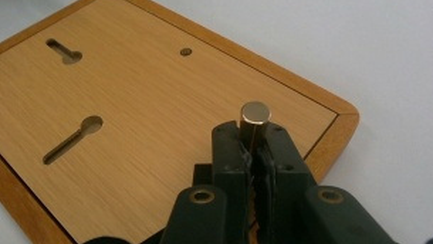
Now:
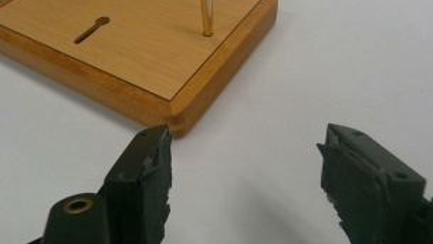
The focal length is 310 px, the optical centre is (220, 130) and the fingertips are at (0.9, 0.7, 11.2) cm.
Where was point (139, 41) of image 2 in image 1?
[135, 179]
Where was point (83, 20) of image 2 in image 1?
[65, 117]
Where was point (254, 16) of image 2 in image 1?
[321, 154]
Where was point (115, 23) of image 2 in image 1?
[108, 132]
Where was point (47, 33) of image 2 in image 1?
[12, 134]
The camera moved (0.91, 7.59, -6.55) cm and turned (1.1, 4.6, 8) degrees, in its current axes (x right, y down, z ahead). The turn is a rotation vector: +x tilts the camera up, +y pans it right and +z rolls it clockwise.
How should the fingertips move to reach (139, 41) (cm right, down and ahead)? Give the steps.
Match in image 1: (135, 179)
Lens distortion: small
Corrected for the turn = (135, 179) rotated by (-1.1, -4.6, -8) degrees = (116, 200)
Disparity in y = 200 - 41 = 159 px
Pixels from centre = 200 - 130 = 70 px
Depth = (focal length * move down - pixels from centre * move ahead) / disparity = (310 * 7.59 - 70 * (-6.55)) / 159 = (2352.9 - (-458.5)) / 159 = 2811.4 / 159 = 17.7 cm
Right of the camera = (x - centre x) * depth / focal length = (139 - 220) * 17.7 / 310 = -4.6 cm
Down from the camera = (y - centre y) * depth / focal length = (41 - 130) * 17.7 / 310 = -5.1 cm
From the fingertips = (right, down, depth) - fingertips = (-4.6, -5.1, 17.7) - (0.9, 0.7, 11.2) = (-5.5, -5.8, 6.5) cm
Is that point where the fingertips would close? no
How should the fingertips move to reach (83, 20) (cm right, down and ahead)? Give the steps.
Match in image 1: (65, 117)
Lens distortion: small
Corrected for the turn = (65, 117) rotated by (-1.1, -4.6, -8) degrees = (33, 147)
Disparity in y = 147 - 20 = 127 px
Pixels from centre = 147 - 130 = 17 px
Depth = (focal length * move down - pixels from centre * move ahead) / disparity = (310 * 7.59 - 17 * (-6.55)) / 127 = (2352.9 - (-111.35)) / 127 = 2464.25 / 127 = 19.4 cm
Right of the camera = (x - centre x) * depth / focal length = (83 - 220) * 19.4 / 310 = -8.6 cm
Down from the camera = (y - centre y) * depth / focal length = (20 - 130) * 19.4 / 310 = -6.9 cm
From the fingertips = (right, down, depth) - fingertips = (-8.6, -6.9, 19.4) - (0.9, 0.7, 11.2) = (-9.5, -7.6, 8.2) cm
Is that point where the fingertips would close? no
